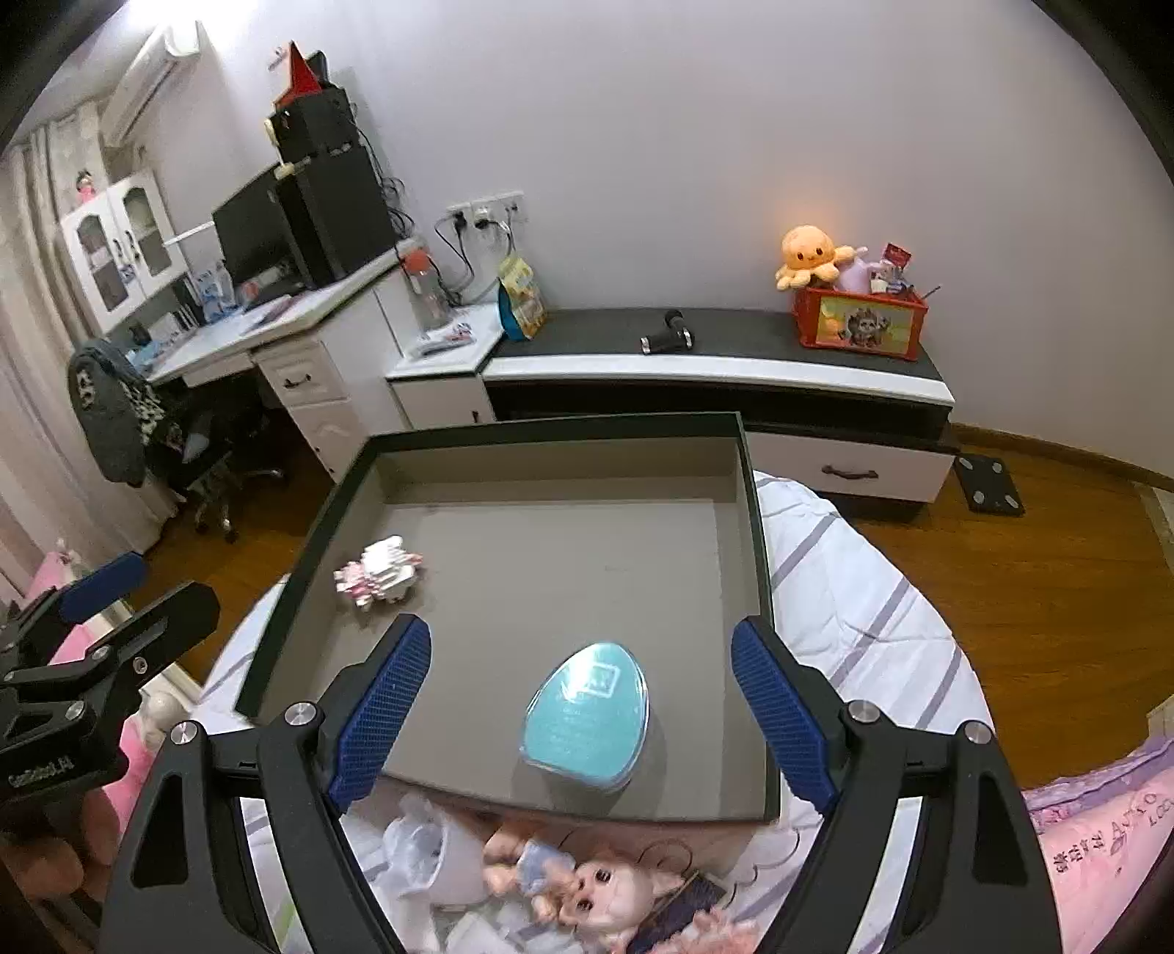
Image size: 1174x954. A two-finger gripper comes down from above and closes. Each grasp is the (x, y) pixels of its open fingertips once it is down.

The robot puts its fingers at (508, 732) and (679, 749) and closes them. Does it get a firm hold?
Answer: Yes

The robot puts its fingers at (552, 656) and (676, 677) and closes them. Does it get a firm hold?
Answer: Yes

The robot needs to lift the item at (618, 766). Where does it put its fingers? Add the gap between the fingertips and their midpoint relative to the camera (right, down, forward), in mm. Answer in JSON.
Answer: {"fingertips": [[511, 765], [668, 683]], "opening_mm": 89, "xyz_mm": [6, 110, 205]}

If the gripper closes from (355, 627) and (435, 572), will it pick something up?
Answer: Yes

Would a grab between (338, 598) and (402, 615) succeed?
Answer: No

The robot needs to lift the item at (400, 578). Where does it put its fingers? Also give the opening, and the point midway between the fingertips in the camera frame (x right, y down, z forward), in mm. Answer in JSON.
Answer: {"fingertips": [[367, 628], [405, 538]], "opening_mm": 75, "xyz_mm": [-133, 54, 292]}

